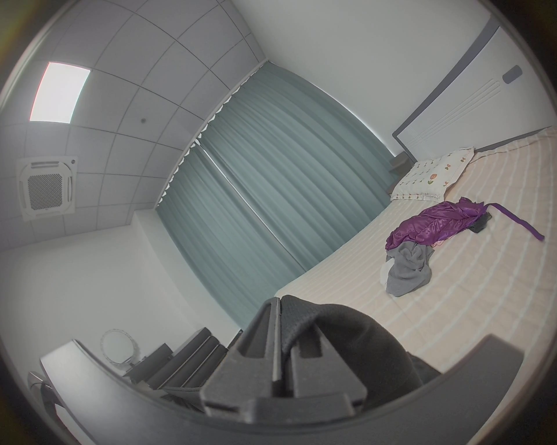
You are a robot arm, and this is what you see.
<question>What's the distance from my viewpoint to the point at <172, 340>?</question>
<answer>About 1.54 meters from the camera.</answer>
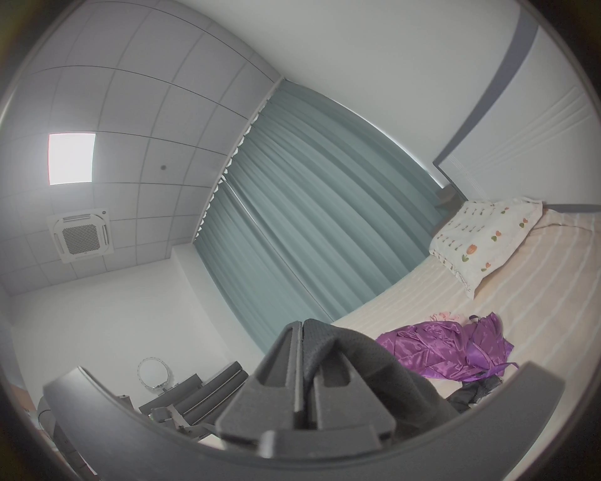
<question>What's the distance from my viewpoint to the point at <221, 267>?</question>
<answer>About 2.66 meters from the camera.</answer>
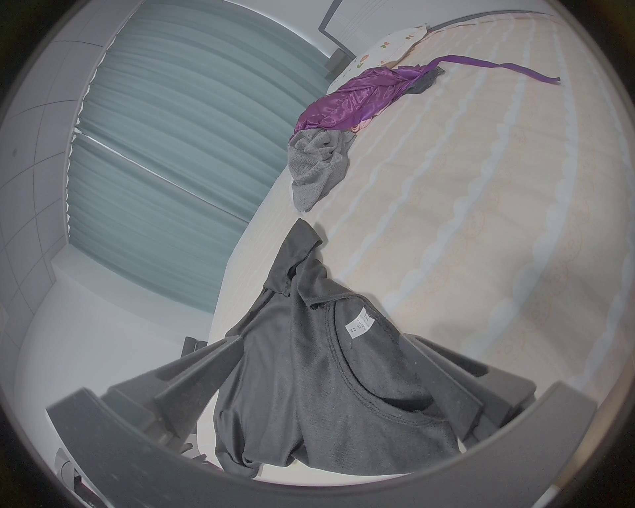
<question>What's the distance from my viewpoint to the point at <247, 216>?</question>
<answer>About 1.64 meters from the camera.</answer>
